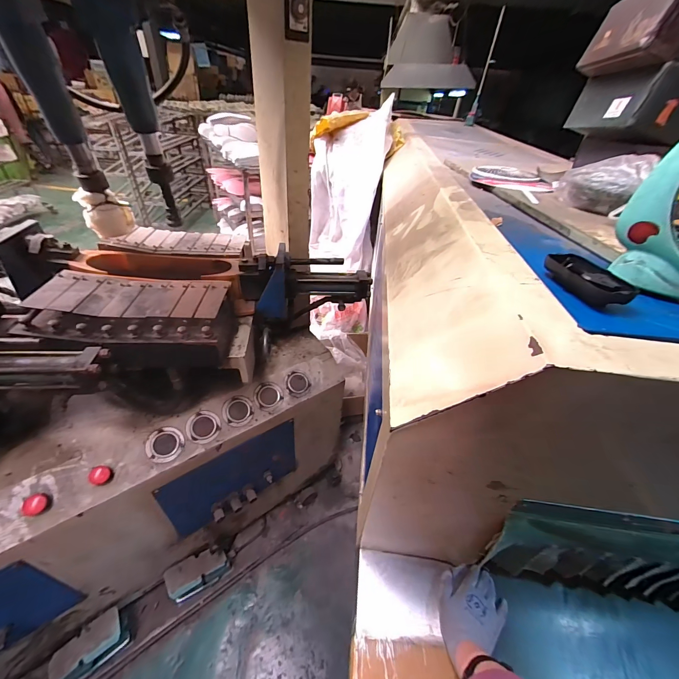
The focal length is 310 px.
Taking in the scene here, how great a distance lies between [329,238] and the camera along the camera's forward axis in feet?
6.68

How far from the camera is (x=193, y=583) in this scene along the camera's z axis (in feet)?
3.58

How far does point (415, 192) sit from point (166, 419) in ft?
3.31

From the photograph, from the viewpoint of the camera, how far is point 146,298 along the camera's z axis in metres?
0.74

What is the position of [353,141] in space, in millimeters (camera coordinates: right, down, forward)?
(84, -1180, 1825)

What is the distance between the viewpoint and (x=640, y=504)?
31.72 inches

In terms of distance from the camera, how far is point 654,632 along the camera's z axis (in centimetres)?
61.6

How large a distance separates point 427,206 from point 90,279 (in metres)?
0.88

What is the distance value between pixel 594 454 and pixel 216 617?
1353mm

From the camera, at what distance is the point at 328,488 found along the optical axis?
1.51 metres

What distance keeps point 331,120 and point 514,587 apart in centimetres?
213.8

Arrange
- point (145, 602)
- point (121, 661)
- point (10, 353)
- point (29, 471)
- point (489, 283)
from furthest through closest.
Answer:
point (145, 602), point (121, 661), point (29, 471), point (10, 353), point (489, 283)

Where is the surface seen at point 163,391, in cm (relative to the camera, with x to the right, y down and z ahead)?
(-48.4, 14.3, 84.3)

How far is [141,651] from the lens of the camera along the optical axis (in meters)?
1.02

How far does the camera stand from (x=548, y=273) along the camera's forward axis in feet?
1.46

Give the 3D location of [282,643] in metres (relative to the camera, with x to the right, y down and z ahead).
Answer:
(-0.200, 1.064, 1.073)

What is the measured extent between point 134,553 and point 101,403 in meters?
0.46

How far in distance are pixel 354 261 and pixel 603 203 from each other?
134.5 cm

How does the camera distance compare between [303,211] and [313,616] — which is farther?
[313,616]

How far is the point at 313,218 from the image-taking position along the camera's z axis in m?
2.02

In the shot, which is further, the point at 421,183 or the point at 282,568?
the point at 282,568

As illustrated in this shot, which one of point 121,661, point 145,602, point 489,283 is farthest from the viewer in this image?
point 145,602

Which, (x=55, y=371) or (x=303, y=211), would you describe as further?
(x=303, y=211)
